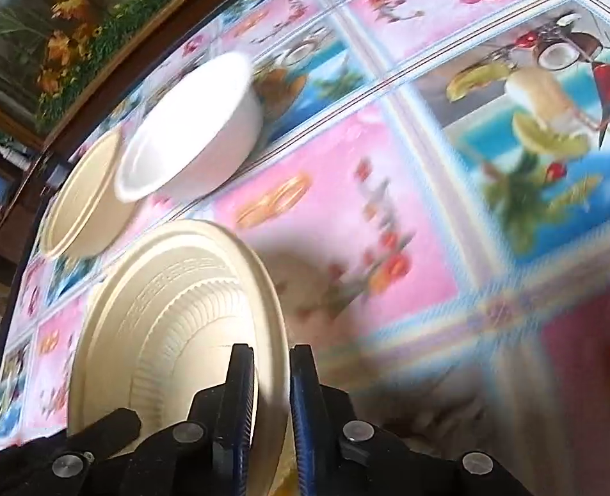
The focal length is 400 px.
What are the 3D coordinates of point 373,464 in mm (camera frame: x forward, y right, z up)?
(67, 14, -41)

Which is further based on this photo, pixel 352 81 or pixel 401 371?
pixel 352 81

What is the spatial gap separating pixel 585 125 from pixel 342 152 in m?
0.13

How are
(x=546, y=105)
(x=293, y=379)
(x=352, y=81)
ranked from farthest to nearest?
(x=352, y=81), (x=546, y=105), (x=293, y=379)

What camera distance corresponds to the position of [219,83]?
0.28m

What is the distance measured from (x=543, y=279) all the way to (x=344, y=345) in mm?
82

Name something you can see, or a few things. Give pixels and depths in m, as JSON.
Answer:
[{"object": "beige plate", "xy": [180, 320], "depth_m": 0.194}]

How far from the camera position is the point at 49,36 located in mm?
1022

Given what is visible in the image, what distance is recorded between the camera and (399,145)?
189mm

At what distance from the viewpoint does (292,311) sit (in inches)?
7.06

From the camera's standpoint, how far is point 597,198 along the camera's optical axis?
118mm

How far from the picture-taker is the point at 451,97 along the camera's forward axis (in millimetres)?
182

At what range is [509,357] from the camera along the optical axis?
0.12 meters

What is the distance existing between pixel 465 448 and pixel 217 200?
8.24 inches

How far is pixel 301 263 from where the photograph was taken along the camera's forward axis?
19.0cm

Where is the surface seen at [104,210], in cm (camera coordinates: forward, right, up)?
(29.9, -16.7, 3.2)

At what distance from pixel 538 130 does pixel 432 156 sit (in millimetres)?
52
